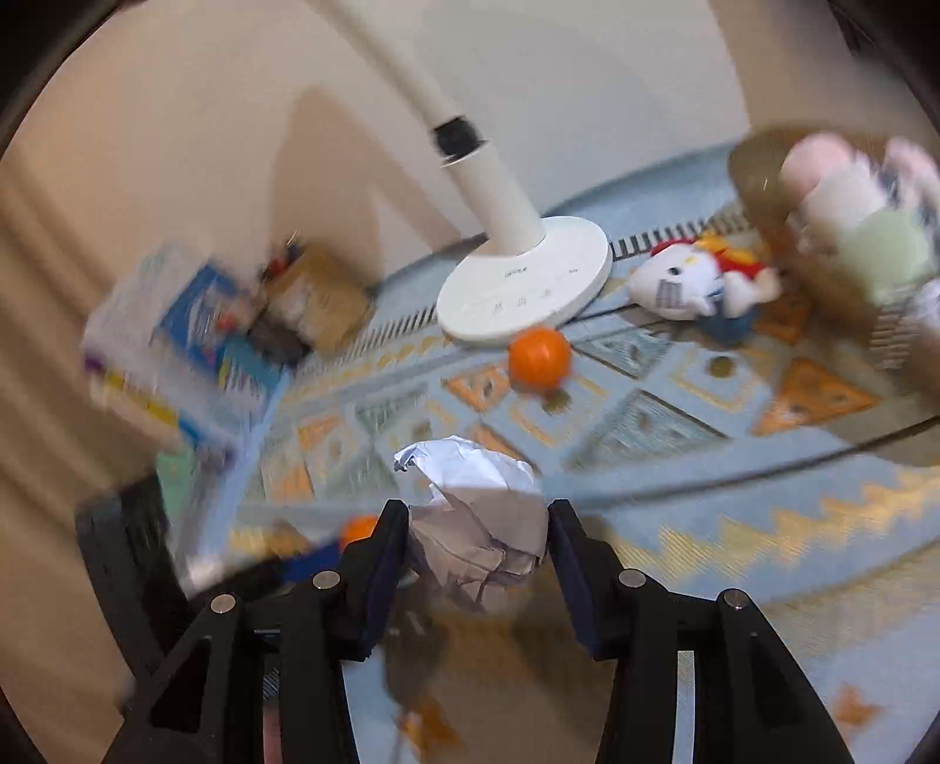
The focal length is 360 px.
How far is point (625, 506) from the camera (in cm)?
15.7
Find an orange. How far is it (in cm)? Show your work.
Position in the image: (540, 354)
Endpoints: (538, 391), (541, 327)
Size in the image = sqrt((541 - 538)**2 + (391 - 327)**2) = 64 px
True size ~ 3.7 cm
Depth = focal length * true size / size in the image = 360 * 3.7 / 64 = 20.8 cm
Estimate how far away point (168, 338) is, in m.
0.332
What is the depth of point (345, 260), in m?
0.403
